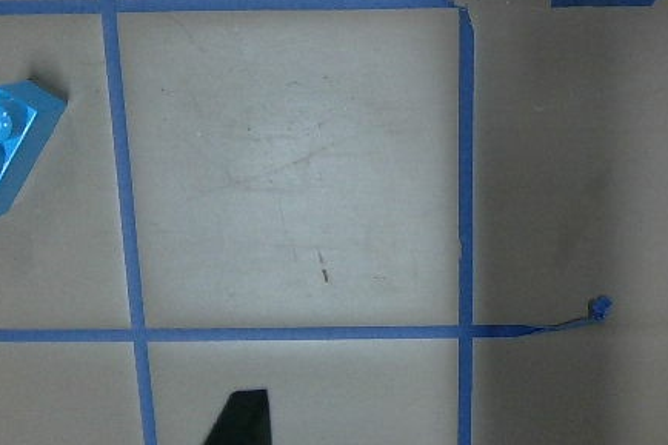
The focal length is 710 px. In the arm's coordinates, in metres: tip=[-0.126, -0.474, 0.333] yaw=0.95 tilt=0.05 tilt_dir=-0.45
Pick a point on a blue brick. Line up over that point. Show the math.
Blue brick: pixel (13, 125)
Going straight down, the gripper lands at: (453, 144)
Gap right in the image ≈ -0.282 m
Gap up in the image ≈ 0.026 m
Image right, in the arm's axes = (cos(yaw), sin(yaw)) = (cos(0.95), sin(0.95)) = (0.582, 0.813)
Image up, in the arm's axes = (-sin(yaw), cos(yaw)) = (-0.813, 0.582)
Move = gap right × image right + gap up × image up = -0.282 × (0.582, 0.813) + 0.026 × (-0.813, 0.582) = (-0.185, -0.214) m
Target = tip + move = (-0.126, -0.474) + (-0.185, -0.214) = (-0.311, -0.688) m
Length of the move = √((-0.185)² + (-0.214)²) = 0.283 m
Already lined up (within 0.02 m)? 0.283 ≥ 0.02, so no
